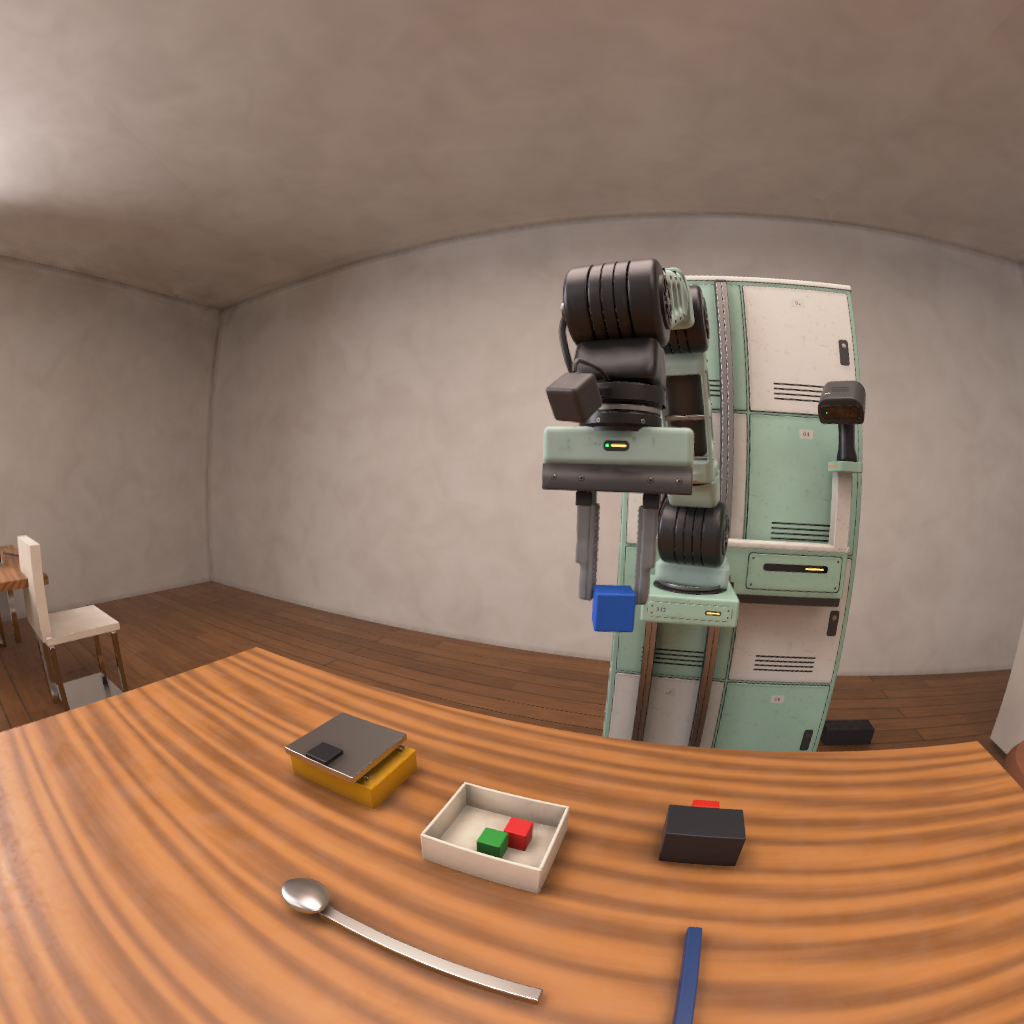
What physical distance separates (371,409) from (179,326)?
276.3cm

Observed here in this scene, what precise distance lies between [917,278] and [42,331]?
23.300ft

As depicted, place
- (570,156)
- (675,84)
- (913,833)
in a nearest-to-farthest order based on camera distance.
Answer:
(913,833)
(675,84)
(570,156)

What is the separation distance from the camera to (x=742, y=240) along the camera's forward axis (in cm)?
253.7

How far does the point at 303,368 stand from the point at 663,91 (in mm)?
3660

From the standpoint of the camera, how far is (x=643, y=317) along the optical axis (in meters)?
0.302

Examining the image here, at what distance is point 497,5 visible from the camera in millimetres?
1048

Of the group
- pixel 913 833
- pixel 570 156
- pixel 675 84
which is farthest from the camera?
pixel 570 156

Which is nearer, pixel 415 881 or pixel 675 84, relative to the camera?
pixel 415 881

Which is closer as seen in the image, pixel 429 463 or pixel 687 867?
pixel 687 867

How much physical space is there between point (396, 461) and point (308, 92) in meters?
2.695

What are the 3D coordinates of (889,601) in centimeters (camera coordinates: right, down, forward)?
(254.3, 60.3, 234.0)

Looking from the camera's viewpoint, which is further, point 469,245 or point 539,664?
point 469,245

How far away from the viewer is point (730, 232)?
2560 mm

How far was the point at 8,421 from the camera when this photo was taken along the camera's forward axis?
218.6 cm

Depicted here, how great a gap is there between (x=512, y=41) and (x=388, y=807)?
2.586 metres

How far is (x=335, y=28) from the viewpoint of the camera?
3.543 feet

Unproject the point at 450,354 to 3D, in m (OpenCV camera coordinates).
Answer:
(-0.466, -1.193, 3.339)

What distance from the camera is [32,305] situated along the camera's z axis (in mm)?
2182

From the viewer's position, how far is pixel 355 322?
3.643 meters

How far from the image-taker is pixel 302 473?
3.926m

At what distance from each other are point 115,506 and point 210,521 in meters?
1.241

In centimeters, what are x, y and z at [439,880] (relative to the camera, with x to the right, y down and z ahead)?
(-8.4, 42.5, 40.9)
